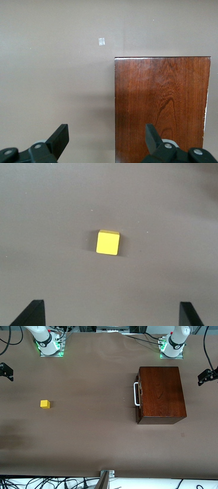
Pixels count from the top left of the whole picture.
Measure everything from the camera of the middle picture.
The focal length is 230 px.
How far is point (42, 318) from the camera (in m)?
0.148
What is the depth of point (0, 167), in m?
0.553
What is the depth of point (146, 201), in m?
0.580
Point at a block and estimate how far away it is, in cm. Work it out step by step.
Position in the image: (108, 241)
Opposite edges: (106, 254), (109, 230)
Size in the image = sqrt((109 - 106)^2 + (254 - 230)^2) = 24 px
Real size: about 5.6 cm
Depth = focal length * real size / size in the image = 230 * 5.6 / 24 = 53.7 cm
